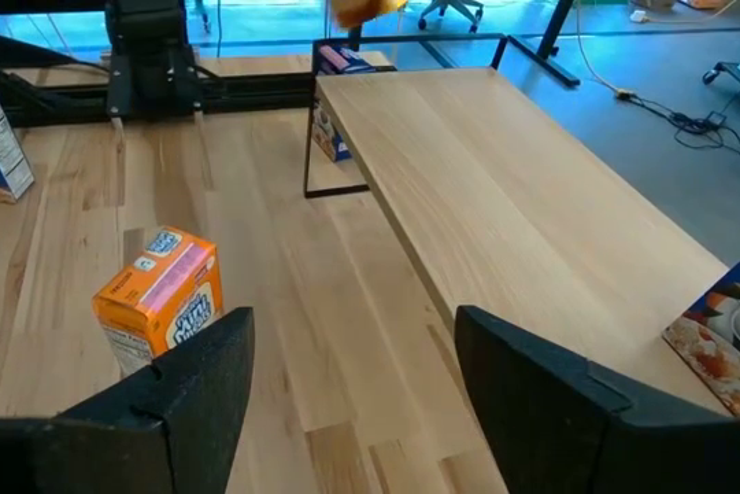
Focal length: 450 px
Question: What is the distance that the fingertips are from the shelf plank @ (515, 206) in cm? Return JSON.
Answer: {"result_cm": 24.2}

